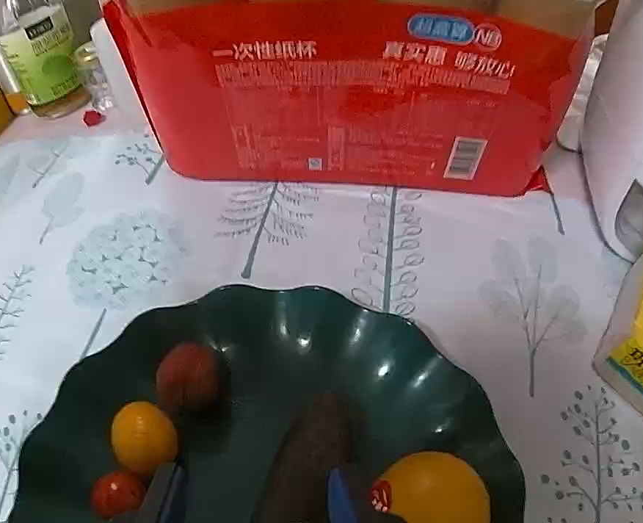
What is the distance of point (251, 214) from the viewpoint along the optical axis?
305 mm

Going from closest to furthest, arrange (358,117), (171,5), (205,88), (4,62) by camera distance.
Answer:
(171,5) → (205,88) → (358,117) → (4,62)

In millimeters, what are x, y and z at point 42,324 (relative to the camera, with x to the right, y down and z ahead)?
(-179, 34, 247)

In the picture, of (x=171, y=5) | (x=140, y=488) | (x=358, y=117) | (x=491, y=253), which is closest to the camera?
(x=140, y=488)

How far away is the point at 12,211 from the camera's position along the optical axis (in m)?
0.32

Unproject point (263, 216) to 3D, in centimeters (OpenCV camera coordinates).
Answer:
(-3.9, -3.1, 30.3)

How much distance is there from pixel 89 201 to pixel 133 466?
0.739ft

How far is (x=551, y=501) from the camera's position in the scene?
18.8 cm

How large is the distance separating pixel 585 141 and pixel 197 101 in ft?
1.02

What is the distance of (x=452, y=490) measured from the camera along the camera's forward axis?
0.15 meters

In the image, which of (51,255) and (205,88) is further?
(51,255)

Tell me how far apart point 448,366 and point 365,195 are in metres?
0.15

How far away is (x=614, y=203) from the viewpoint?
0.885 ft

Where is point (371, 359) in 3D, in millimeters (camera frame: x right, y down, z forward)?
(25, 48, 219)

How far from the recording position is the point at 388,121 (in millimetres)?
268

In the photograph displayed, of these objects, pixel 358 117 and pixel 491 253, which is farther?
pixel 491 253

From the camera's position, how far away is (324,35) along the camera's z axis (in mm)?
217

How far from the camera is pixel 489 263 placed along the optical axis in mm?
283

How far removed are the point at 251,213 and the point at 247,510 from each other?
0.19 meters

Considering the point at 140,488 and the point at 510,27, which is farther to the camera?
the point at 510,27

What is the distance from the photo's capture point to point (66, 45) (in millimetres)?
364

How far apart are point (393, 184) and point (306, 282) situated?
105 millimetres

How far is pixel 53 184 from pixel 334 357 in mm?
287
